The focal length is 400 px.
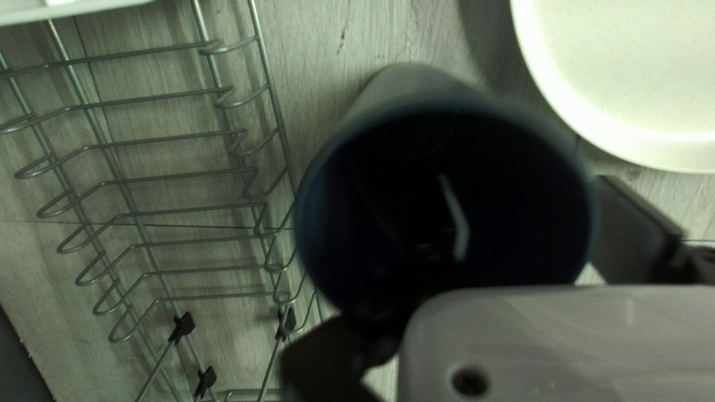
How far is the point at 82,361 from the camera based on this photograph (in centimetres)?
39.0

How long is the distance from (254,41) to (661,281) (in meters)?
0.224

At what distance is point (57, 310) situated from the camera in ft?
1.177

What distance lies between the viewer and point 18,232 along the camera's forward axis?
1.046ft

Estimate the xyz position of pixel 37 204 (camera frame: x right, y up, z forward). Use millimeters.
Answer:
(-242, -3, 305)

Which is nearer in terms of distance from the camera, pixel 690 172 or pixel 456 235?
pixel 456 235

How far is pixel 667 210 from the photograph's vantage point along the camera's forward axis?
0.881 feet

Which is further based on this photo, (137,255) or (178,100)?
(137,255)

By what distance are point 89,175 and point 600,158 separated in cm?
35.0

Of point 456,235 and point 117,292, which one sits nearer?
point 456,235

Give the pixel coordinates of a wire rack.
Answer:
(172, 171)

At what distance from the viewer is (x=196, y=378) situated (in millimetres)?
387

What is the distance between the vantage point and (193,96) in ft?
0.837

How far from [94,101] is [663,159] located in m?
0.366

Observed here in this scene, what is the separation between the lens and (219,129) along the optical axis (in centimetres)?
26.5

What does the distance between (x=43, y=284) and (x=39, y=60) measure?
0.199 meters

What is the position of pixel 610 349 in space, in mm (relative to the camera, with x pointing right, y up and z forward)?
(44, -26, 69)

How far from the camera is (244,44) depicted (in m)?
0.235

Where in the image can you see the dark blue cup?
[358,142]
